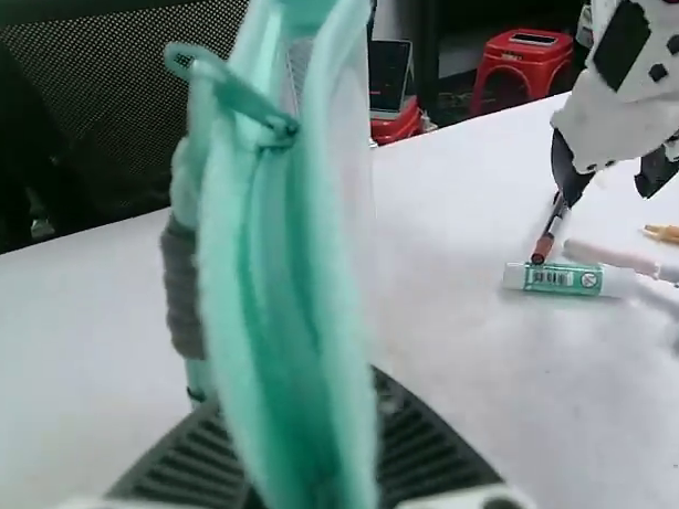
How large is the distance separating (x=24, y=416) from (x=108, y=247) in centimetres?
17.0

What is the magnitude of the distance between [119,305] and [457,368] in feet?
0.812

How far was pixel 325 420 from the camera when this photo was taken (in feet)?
0.402

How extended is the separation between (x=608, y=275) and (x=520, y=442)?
13.8 cm

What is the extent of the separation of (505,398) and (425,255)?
13.2 cm

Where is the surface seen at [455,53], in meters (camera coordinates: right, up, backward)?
(0.409, 0.713, -1.774)

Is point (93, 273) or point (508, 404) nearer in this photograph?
point (508, 404)

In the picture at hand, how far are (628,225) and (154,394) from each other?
0.347 m

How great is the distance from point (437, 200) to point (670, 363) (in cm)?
21.3

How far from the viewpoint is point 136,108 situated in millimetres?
528

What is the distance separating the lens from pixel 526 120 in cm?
52.0

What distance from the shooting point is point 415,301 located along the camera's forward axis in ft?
1.107

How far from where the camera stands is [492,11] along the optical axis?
172.9 centimetres

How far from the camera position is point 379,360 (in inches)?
11.90

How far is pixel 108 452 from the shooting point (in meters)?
0.275

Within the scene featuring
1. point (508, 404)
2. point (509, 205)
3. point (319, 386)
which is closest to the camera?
point (319, 386)

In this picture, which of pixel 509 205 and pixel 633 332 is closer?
pixel 633 332

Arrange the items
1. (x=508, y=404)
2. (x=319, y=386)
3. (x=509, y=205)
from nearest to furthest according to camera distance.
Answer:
(x=319, y=386) < (x=508, y=404) < (x=509, y=205)

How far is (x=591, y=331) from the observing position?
298mm

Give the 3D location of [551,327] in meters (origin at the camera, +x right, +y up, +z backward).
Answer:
(0.129, -0.044, -0.305)

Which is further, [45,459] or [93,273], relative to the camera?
[93,273]

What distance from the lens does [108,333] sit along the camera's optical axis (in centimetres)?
35.1

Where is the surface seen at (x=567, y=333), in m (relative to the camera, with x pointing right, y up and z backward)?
(0.136, -0.048, -0.300)
